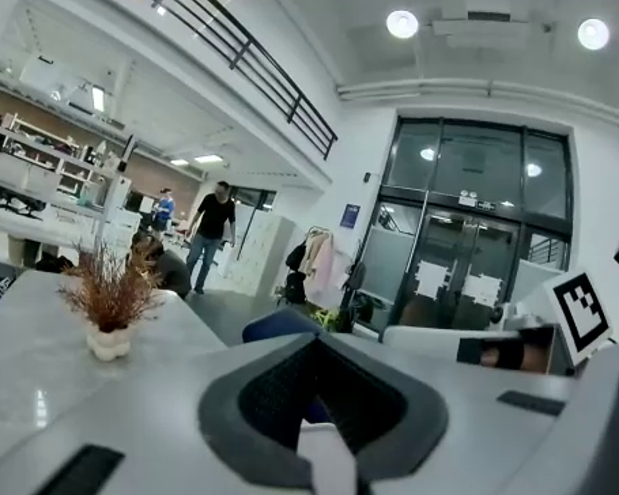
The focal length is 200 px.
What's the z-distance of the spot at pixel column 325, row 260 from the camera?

roughly 3.4 m

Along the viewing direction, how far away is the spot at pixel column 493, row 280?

roughly 2.5 m

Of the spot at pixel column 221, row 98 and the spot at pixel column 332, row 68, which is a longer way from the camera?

the spot at pixel column 332, row 68

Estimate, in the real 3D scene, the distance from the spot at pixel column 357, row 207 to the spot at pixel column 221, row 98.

roughly 2.7 m

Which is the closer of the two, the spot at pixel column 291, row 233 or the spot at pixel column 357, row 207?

the spot at pixel column 357, row 207

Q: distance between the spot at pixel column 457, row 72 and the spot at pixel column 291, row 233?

roughly 4.7 m

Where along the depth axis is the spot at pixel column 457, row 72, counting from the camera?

roughly 2.6 m

